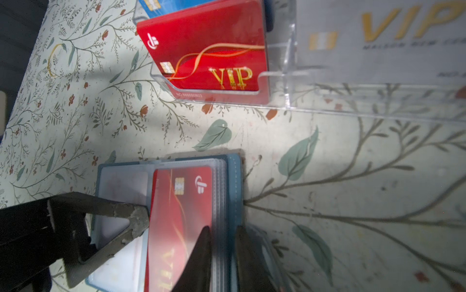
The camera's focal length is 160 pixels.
Q1. If the robot moves its gripper to the right, does the gripper move away from the red card at (181,214)?
A1. Yes

Q2. Is the card holder at (233,182) more than 0.05 metres from the gripper's fingertips in a straight line?
A2. No

